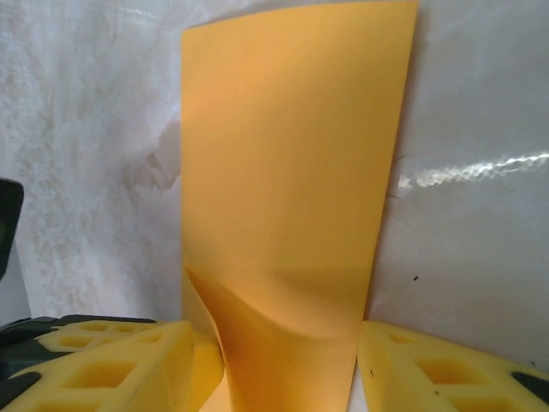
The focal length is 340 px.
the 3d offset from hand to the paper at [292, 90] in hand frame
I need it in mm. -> right: 5 millimeters, up: 61 millimeters, forward: 34 millimeters
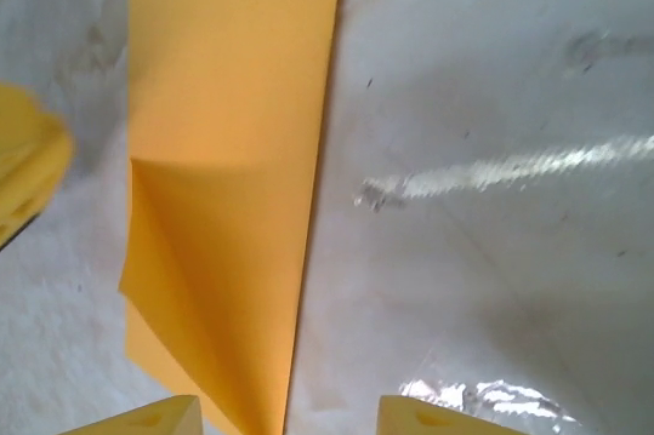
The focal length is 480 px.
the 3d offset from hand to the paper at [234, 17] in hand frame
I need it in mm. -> left: 16 millimeters, up: 70 millimeters, forward: 85 millimeters
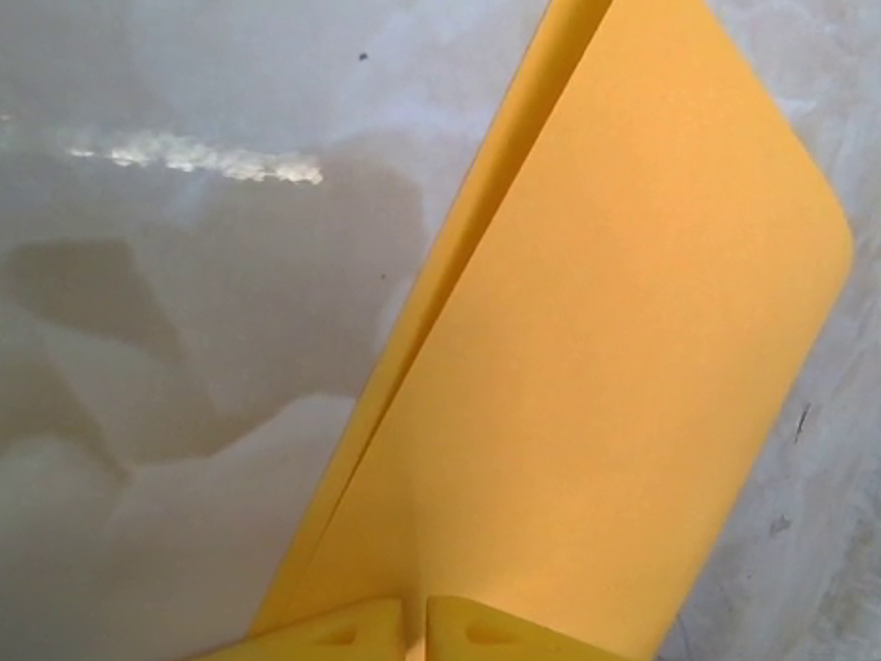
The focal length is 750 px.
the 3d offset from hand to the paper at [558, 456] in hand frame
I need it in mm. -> right: 20 millimeters, up: 14 millimeters, forward: 18 millimeters
